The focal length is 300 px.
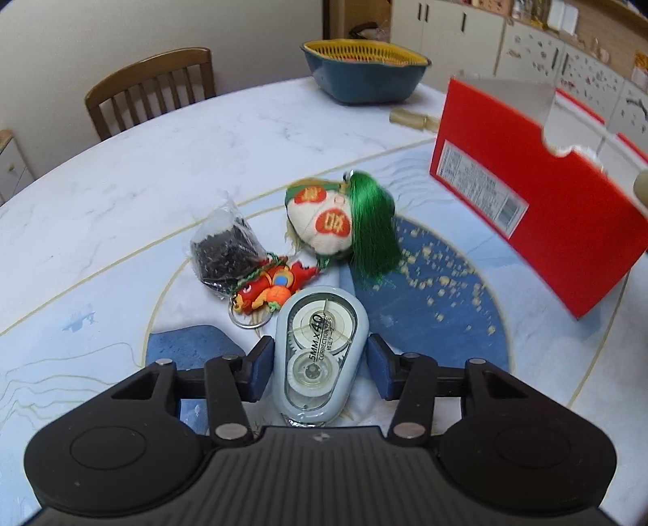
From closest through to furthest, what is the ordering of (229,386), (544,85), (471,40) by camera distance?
1. (229,386)
2. (544,85)
3. (471,40)

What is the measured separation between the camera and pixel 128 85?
2.334ft

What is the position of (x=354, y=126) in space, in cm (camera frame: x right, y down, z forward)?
(4.3, -18.2, 35.4)

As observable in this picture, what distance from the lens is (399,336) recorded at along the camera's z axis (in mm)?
186

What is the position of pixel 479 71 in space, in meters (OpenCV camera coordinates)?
(1.079, -1.351, 1.531)

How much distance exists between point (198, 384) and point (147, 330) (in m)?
0.128

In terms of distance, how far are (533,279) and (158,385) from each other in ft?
0.874

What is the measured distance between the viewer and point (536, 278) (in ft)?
0.697

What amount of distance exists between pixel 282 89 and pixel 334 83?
0.126 meters

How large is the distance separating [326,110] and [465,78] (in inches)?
8.58

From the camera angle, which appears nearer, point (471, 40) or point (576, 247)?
point (576, 247)

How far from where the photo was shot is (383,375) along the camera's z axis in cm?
11.2

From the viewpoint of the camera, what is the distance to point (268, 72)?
3.447 feet

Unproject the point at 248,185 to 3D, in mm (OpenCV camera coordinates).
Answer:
(-69, -81, 278)

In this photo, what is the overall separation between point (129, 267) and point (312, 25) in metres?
1.280

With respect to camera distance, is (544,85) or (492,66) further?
(492,66)

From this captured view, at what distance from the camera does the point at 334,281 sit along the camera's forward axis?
21.1 centimetres

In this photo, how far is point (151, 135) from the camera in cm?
36.2

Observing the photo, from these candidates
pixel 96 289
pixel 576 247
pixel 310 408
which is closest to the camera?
pixel 310 408

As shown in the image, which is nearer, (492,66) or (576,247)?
(576,247)

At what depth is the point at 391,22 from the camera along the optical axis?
184.4 centimetres

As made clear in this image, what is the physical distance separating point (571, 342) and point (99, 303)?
0.379 m

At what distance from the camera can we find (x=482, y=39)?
135.1cm
